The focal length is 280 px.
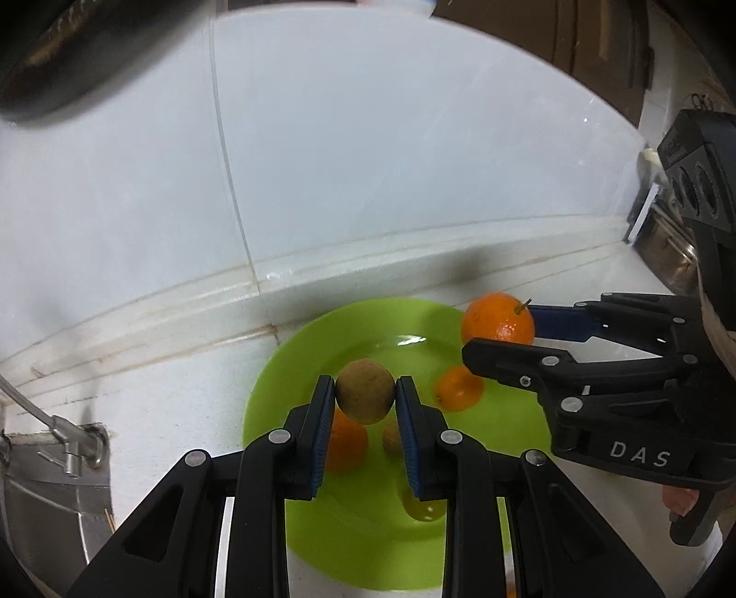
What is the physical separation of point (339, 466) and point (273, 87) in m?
0.227

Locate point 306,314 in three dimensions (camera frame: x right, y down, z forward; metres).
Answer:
(-0.052, 0.003, 0.247)

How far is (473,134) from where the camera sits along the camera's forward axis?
7.36 inches

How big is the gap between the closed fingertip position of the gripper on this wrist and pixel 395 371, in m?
0.085

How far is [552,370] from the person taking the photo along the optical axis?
0.285ft

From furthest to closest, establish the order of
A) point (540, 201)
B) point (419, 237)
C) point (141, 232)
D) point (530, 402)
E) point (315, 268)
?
point (540, 201)
point (419, 237)
point (315, 268)
point (530, 402)
point (141, 232)

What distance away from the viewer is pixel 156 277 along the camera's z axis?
176mm

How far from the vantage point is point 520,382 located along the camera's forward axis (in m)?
0.102

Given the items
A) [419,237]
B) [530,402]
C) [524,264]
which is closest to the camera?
[530,402]

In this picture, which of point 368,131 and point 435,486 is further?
point 368,131

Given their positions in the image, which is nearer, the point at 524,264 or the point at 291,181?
the point at 291,181

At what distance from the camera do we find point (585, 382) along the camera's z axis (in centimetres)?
7.4

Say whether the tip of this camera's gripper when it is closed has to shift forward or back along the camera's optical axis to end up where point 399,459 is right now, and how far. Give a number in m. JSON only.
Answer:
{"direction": "forward", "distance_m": 0.037}

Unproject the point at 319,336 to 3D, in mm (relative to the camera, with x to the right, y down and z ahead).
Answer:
(-36, 19, 216)

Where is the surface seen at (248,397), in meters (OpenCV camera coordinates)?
(-0.091, 0.066, 0.200)

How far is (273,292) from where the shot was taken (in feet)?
0.718

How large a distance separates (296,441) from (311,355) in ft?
0.430

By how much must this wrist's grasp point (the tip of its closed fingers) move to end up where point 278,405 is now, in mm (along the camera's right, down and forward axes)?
(-59, 29, 48)

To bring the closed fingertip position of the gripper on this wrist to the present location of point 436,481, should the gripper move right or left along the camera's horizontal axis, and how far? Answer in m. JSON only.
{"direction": "right", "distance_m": 0.020}

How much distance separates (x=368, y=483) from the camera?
0.156m

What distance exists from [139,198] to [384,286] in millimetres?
217

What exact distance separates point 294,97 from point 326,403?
0.168 m

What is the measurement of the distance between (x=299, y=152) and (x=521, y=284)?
0.894 feet

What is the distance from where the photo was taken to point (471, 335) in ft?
0.453

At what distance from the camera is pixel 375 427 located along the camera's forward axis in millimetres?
183

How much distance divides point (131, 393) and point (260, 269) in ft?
0.570

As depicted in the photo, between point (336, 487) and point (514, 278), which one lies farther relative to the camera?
point (514, 278)
